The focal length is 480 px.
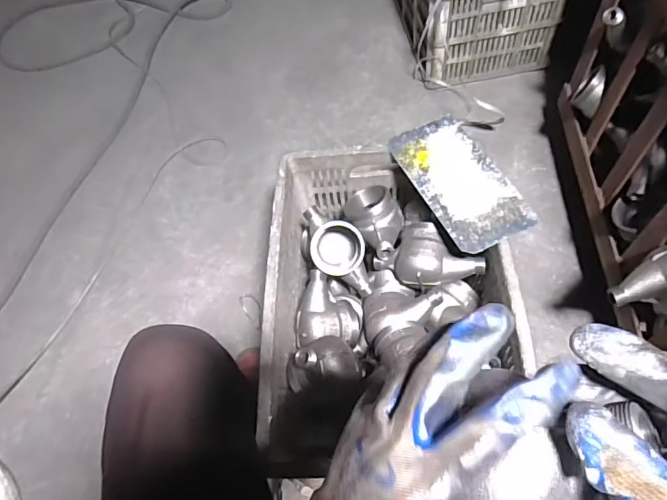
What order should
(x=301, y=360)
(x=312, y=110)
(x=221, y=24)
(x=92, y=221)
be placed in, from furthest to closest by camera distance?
(x=221, y=24) > (x=312, y=110) > (x=92, y=221) > (x=301, y=360)

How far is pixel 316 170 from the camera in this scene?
0.773 m

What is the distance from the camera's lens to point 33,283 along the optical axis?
99.5 centimetres

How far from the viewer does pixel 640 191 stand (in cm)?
70.2

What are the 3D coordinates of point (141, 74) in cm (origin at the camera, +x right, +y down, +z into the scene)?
(-51.9, -47.3, 127.9)

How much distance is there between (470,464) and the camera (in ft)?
0.670

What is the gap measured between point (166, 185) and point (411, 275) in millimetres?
665

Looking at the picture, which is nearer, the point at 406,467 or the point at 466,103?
the point at 406,467

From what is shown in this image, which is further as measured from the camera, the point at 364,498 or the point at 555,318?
the point at 555,318

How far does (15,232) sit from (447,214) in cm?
98.9

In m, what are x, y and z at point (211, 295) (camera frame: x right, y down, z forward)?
(-0.240, 0.090, 0.932)

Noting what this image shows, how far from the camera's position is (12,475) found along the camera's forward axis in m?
0.788

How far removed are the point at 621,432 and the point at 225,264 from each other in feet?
2.766

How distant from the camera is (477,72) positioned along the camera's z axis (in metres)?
1.164

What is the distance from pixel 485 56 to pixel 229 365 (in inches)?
39.53

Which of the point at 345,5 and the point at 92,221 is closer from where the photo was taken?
the point at 92,221

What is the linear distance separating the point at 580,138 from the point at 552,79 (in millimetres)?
336

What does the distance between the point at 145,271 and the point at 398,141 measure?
58.3 cm

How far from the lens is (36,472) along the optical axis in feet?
2.638

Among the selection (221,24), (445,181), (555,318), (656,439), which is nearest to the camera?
(656,439)

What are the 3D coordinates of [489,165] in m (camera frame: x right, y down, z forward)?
(0.232, -0.126, 0.708)

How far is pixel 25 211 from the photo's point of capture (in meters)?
1.105

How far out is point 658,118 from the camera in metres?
0.642
